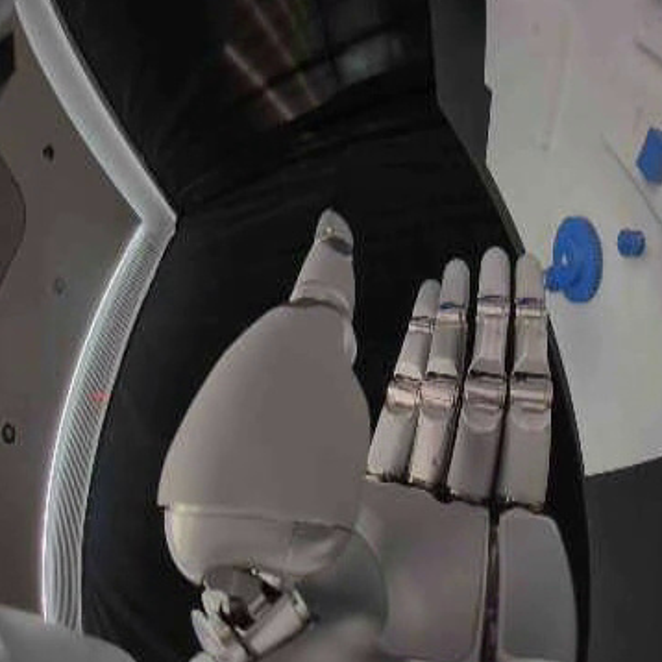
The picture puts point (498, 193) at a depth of 12 inches.
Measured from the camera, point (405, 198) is 38 inches away.
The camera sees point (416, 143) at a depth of 43 inches.
